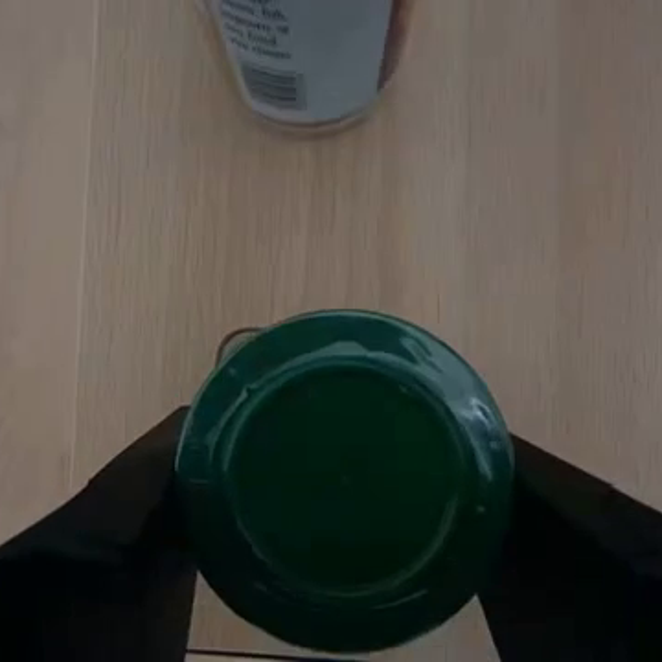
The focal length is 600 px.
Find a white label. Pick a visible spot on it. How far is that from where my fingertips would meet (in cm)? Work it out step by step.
Where the fingertips would meet: pixel (341, 441), depth ≈ 11.0 cm
White label: pixel (304, 45), depth ≈ 13.2 cm
Ahead = object depth − fingertip depth = 13.2 − 11.0 = 2.2 cm
Right of the fingertips ≈ -0.6 cm
Down from the fingertips ≈ -8.4 cm
Straight-line distance = √(ahead² + right² + down²) = √(2.2² + (-0.6)² + (-8.4)²) = 8.7 cm
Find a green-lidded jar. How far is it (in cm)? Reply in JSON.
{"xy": [344, 462], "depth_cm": 7.3}
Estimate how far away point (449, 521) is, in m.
0.072
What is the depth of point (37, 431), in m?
0.344
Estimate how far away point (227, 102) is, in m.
0.193
